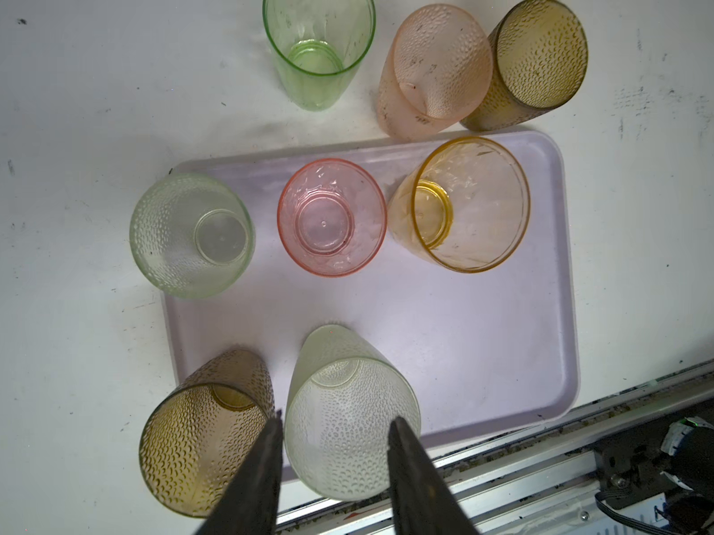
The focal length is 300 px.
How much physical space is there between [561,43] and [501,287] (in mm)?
194

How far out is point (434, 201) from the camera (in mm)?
290

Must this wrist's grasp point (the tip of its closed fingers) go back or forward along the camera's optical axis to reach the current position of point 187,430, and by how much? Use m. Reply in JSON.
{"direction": "forward", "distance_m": 0.120}

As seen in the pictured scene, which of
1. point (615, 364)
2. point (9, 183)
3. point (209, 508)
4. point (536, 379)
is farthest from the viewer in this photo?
point (615, 364)

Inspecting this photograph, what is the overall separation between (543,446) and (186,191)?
41.1 cm

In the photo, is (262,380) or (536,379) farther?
(536,379)

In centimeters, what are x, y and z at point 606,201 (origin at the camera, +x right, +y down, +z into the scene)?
(25.8, -6.5, 33.4)

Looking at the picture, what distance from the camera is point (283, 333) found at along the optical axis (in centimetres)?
27.4

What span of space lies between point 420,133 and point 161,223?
201 millimetres

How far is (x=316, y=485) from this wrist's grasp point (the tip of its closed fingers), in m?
0.103

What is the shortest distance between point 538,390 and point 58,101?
1.668 ft

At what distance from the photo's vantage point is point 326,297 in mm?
279

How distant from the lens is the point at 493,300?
31.2 cm

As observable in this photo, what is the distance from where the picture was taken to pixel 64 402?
0.799ft

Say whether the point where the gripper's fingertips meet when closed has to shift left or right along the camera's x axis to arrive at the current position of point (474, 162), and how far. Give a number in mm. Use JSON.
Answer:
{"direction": "right", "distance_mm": 94}

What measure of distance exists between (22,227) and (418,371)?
0.366 meters

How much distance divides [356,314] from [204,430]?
0.152 metres

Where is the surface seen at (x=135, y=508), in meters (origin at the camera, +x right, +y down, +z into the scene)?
(-0.201, 0.203, 0.261)

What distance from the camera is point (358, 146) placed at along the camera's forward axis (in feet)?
0.919

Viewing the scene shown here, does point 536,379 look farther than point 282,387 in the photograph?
Yes

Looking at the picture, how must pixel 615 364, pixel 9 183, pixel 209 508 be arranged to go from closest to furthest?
pixel 209 508 < pixel 9 183 < pixel 615 364

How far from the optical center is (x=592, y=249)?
1.097 ft

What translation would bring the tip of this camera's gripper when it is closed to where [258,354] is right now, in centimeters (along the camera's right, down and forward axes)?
(-8.2, 2.5, 17.6)

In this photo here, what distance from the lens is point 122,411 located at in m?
0.253

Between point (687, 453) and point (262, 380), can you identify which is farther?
point (687, 453)

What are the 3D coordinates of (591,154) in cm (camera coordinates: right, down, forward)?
(23.9, -10.9, 32.6)

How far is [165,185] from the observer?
176 millimetres
